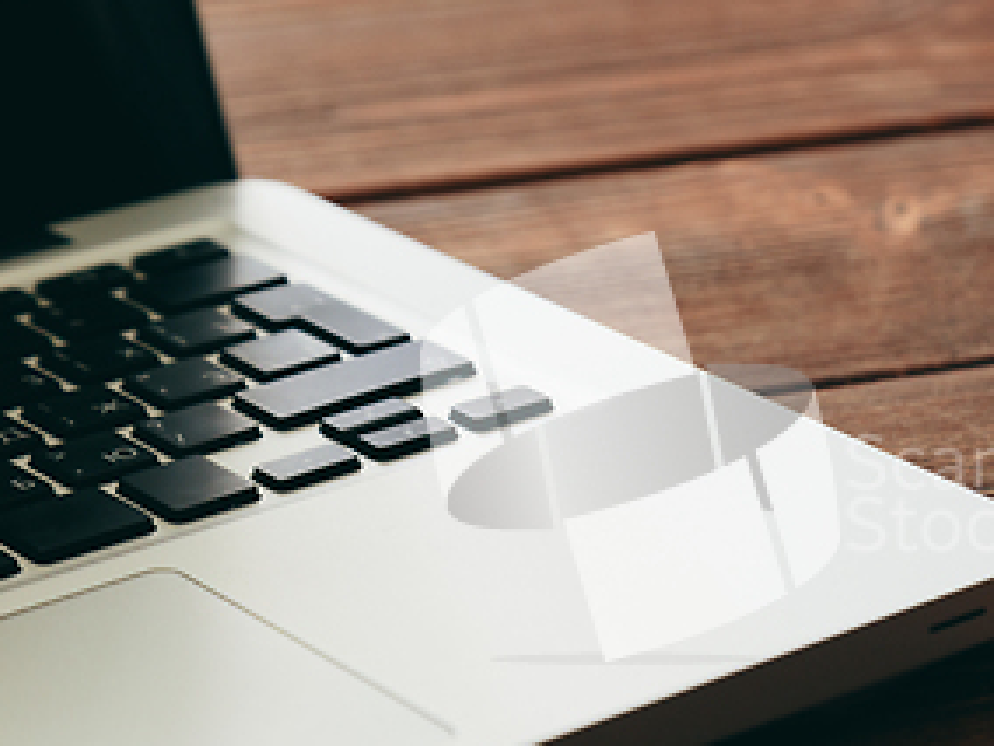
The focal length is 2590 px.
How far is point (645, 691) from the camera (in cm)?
38.7
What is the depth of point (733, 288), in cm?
58.6
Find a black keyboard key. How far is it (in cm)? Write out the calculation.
Location: (351, 383)
Opposite edges: (243, 411), (463, 358)
Size in the image = sqrt((463 - 243)**2 + (411 - 358)**2) = 226 px
Real size ~ 4.1 cm
Depth = focal length * real size / size in the image = 2590 * 4.1 / 226 = 47.0 cm
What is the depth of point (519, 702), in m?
0.386
